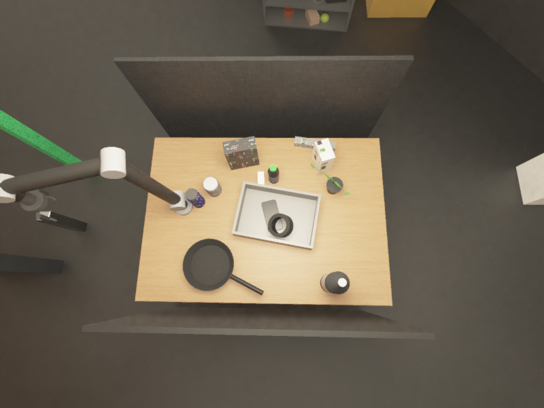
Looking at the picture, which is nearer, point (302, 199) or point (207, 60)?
point (207, 60)

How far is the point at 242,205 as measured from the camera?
1.519 m

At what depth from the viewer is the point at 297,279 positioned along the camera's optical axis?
144.6 cm

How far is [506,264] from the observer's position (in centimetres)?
202.2

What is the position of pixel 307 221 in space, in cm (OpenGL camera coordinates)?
(17.5, -8.5, -151.2)

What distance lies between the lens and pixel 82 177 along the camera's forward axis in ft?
3.213

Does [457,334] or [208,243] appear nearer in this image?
[208,243]

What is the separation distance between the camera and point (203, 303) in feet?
6.594

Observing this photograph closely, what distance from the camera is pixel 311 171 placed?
1581mm

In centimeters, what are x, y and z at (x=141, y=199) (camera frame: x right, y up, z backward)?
(-93.3, 3.1, -220.2)

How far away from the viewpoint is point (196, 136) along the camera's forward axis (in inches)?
74.45

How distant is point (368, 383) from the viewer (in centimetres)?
186.6

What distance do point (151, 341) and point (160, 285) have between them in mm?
738

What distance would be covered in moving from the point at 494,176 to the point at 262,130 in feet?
5.506

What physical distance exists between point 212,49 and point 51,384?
2.597 m

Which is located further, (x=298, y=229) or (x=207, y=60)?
(x=298, y=229)

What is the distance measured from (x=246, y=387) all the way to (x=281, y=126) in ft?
5.158
